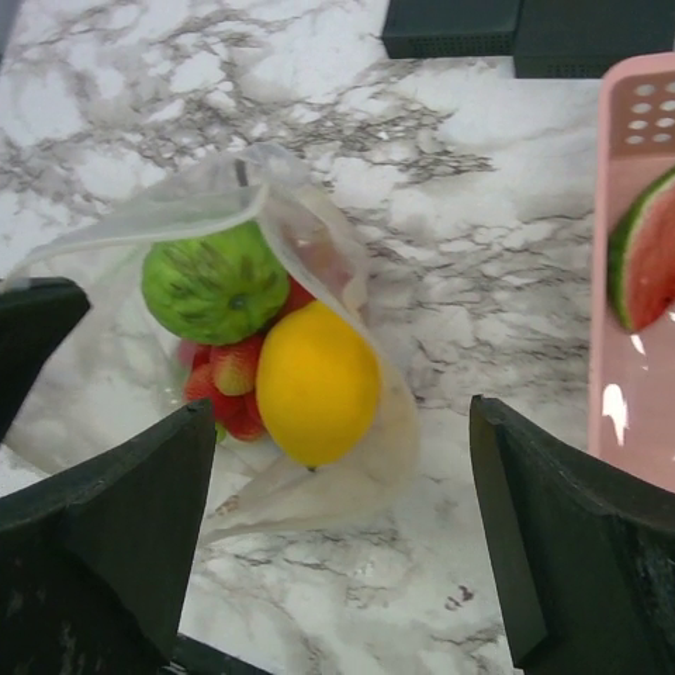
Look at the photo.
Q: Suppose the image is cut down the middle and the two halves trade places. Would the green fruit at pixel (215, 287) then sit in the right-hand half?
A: Yes.
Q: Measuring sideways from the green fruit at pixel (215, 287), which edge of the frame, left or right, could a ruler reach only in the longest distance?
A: Right.
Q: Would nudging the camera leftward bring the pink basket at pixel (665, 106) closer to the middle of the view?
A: No.
